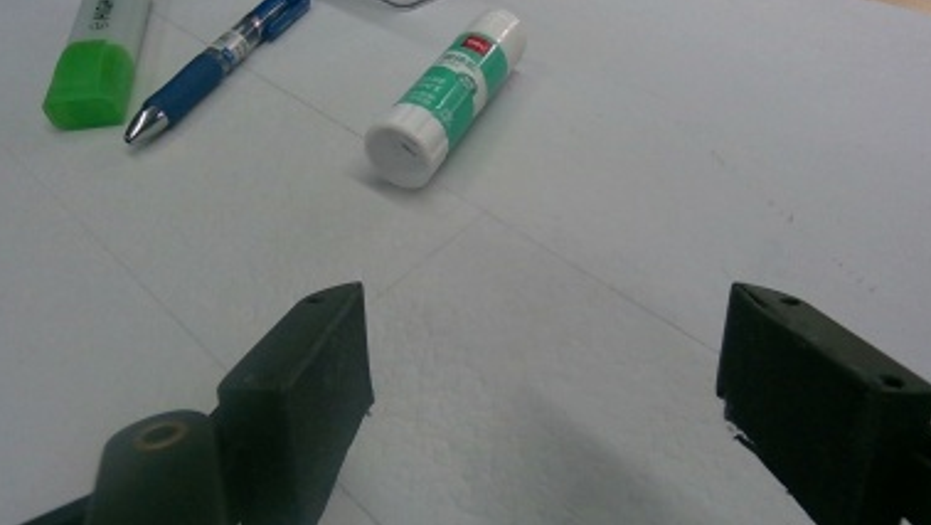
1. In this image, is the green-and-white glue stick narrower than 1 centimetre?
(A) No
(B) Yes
A
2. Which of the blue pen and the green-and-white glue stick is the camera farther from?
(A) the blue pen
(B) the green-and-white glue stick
A
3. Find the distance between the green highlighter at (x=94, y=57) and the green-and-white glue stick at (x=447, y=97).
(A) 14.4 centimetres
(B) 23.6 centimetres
A
